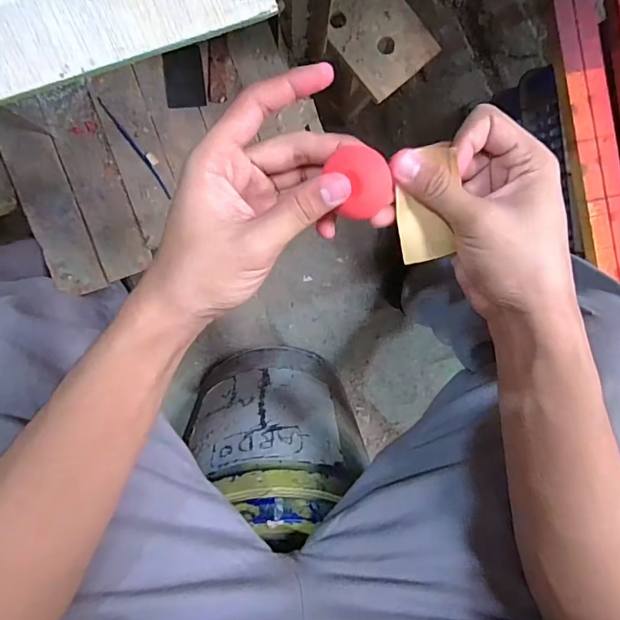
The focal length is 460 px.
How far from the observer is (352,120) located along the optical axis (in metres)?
0.768

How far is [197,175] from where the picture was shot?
0.223m

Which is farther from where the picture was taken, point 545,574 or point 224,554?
point 224,554

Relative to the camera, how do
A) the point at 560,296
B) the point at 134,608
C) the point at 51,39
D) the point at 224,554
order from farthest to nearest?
the point at 224,554 → the point at 134,608 → the point at 560,296 → the point at 51,39

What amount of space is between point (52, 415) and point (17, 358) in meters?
0.097

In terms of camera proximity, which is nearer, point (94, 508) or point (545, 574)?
point (94, 508)

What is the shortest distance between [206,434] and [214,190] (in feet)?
1.446

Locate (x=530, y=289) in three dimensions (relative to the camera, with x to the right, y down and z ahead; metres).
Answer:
(0.114, -0.011, 0.232)

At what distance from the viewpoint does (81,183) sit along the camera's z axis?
0.490m

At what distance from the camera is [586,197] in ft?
1.367

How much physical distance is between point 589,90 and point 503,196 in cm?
26.6

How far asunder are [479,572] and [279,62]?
514 mm

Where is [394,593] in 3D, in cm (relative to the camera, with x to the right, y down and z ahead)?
(6.4, 20.7, 36.0)

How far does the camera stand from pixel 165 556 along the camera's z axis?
350 millimetres

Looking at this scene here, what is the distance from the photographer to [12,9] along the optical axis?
0.166 metres

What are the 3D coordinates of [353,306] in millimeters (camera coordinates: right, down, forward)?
(81, -9, 830)

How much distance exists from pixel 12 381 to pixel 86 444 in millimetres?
101

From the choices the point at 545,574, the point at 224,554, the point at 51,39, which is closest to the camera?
the point at 51,39

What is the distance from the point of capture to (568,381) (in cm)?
25.1

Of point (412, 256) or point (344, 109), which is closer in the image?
point (412, 256)

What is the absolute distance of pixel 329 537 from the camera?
404 mm

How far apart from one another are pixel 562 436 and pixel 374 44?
1.362 feet

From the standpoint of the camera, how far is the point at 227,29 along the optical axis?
0.169 m
